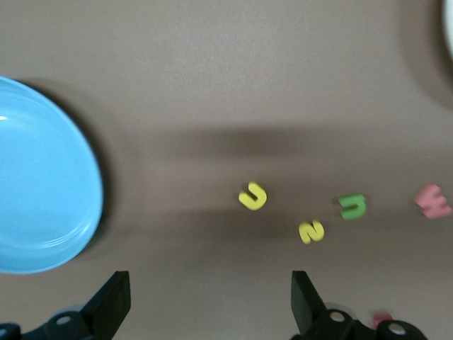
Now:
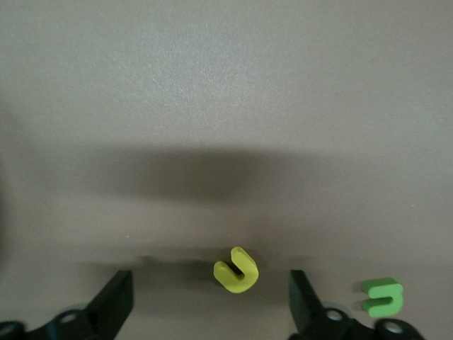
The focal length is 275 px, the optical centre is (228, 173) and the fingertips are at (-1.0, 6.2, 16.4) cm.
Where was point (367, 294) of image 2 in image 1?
[340, 203]
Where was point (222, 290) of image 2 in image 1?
[245, 209]
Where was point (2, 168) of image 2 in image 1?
[112, 149]
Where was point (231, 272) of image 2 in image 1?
[249, 197]
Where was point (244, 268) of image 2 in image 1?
[257, 194]
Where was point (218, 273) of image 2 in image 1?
[241, 198]
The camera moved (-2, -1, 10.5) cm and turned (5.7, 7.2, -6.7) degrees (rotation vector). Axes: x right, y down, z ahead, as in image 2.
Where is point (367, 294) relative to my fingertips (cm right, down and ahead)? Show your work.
Match in image 1: (340, 203)
Lens distortion: small
Corrected for the turn = (340, 203) rotated by (-5.7, -7.2, 6.7) degrees = (297, 240)
Shift in x = 297 - 367 = -70 px
Pixels from centre = 297 - 228 = 69 px
Depth = (focal length · move right - pixels from centre · move ahead) / shift = (275 · (-2) - 69 · 10.5) / (-70) = (-550 - 724.5) / (-70) = -1274.5 / (-70) = 18.2 cm
Right of the camera ≈ 9.4 cm
Down from the camera ≈ 8.1 cm
From the fingertips = (right, down, depth) - fingertips = (9.4, 8.1, 18.2) - (-1.0, 6.2, 16.4) = (10.4, 1.9, 1.8) cm
Would closing now pinch that exact spot? no
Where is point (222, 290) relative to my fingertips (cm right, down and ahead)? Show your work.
Match in image 1: (245, 209)
Lens distortion: small
Corrected for the turn = (245, 209) rotated by (-5.7, -7.2, 6.7) degrees = (204, 237)
Shift in y = 237 - 290 = -53 px
Pixels from centre = 237 - 173 = 64 px
Depth = (focal length · move down - pixels from centre · move ahead) / shift = (275 · (-1) - 64 · 10.5) / (-53) = (-275 - 672) / (-53) = -947 / (-53) = 17.9 cm
Right of the camera = (x - centre x) · depth / focal length = (222 - 228) · 17.9 / 275 = -0.4 cm
Down from the camera = (y - centre y) · depth / focal length = (290 - 173) · 17.9 / 275 = 7.6 cm
From the fingertips = (right, down, depth) - fingertips = (-0.4, 7.6, 17.9) - (-1.0, 6.2, 16.4) = (0.6, 1.4, 1.5) cm
Would closing now pinch that exact spot? maybe
